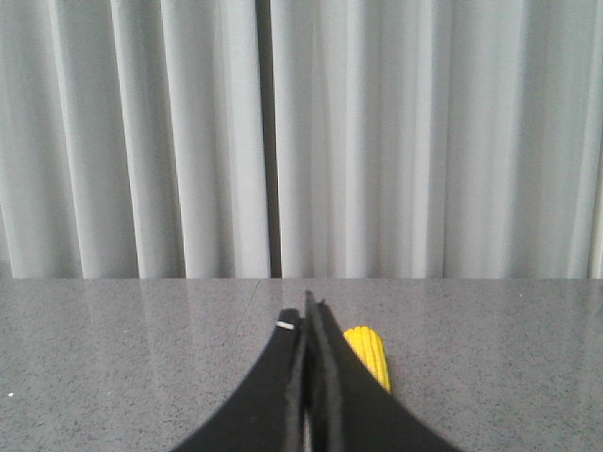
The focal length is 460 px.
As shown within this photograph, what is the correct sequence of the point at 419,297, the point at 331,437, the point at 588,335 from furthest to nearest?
1. the point at 419,297
2. the point at 588,335
3. the point at 331,437

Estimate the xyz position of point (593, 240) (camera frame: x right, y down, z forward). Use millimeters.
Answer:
(484, 42, 770)

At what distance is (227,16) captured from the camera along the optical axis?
2.409 feet

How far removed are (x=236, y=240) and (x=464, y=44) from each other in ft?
1.627

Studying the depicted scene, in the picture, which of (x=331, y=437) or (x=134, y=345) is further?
(x=134, y=345)

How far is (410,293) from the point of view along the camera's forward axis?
742mm

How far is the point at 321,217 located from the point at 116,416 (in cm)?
45.2

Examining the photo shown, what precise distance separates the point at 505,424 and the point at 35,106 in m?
0.837

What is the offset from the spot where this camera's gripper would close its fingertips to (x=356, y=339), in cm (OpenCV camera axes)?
(6.1, 10.4, 39.2)

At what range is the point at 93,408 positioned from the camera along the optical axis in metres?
0.482

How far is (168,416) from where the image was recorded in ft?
1.525

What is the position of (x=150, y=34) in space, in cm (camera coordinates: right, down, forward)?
(-24.3, -29.6, 76.5)

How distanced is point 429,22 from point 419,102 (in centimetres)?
11.5

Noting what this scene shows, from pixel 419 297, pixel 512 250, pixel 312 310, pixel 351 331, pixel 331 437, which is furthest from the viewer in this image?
pixel 512 250

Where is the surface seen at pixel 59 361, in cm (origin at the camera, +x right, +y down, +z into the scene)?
(-29.3, 17.9, 57.5)

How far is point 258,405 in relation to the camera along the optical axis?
73 mm

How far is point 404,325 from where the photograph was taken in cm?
63.4

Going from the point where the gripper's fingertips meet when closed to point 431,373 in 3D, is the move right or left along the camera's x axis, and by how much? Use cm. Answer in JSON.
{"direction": "right", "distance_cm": 14.5}

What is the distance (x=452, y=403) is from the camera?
0.469 meters

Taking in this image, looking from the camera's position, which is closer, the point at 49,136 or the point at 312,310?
the point at 312,310

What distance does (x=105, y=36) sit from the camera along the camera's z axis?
0.770 m

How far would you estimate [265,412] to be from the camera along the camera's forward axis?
0.071 meters

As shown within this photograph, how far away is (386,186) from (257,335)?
33.3cm

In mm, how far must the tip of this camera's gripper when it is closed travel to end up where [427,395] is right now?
419

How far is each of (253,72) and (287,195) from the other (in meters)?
0.208

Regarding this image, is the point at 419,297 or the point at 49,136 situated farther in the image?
the point at 49,136

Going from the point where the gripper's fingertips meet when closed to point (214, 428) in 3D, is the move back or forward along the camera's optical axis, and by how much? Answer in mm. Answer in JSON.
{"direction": "back", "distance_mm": 50}
